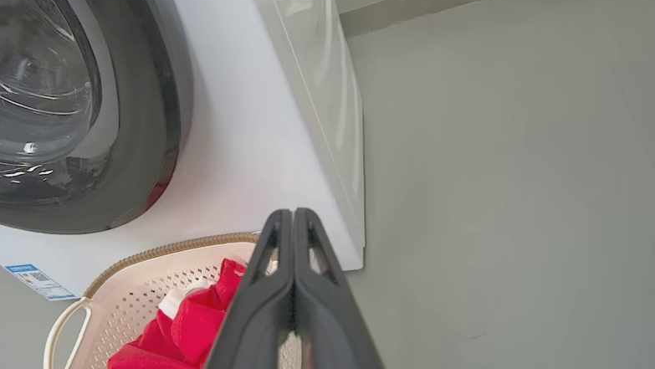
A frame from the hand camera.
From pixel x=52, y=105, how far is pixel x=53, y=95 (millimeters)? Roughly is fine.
14 millimeters.
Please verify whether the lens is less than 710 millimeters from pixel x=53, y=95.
Yep.
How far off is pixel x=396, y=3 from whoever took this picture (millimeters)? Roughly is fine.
1064 millimeters.
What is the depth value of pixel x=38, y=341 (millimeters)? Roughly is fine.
698 millimeters.
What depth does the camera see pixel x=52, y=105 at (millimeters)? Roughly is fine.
440 millimeters.
